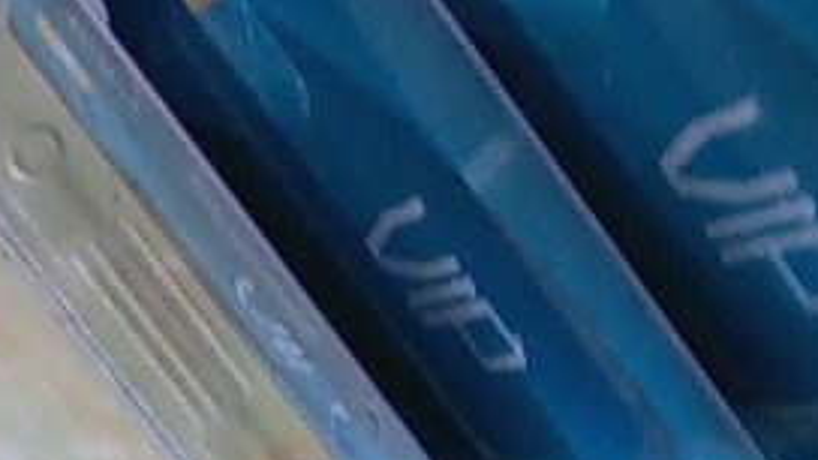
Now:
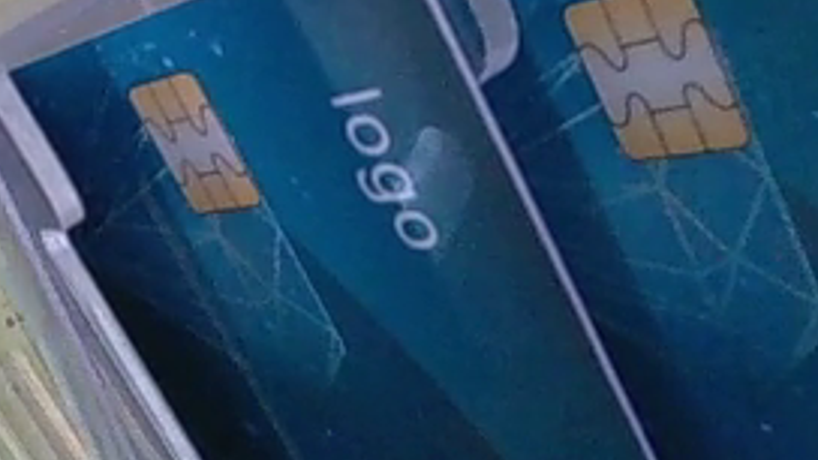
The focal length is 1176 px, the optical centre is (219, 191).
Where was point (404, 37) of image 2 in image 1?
out of view
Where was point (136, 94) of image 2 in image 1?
out of view
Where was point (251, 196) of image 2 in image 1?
out of view
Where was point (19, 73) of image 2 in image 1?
out of view
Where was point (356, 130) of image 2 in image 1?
out of view
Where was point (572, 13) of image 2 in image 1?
out of view
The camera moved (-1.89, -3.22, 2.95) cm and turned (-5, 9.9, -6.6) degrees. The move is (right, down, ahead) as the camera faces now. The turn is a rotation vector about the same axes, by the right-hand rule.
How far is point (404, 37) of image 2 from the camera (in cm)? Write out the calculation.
Same point in image 1: out of view, so can't triangulate
Depth ≈ 6.7 cm
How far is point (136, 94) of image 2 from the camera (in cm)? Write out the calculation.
Same point in image 1: out of view, so can't triangulate
Depth ≈ 8.7 cm
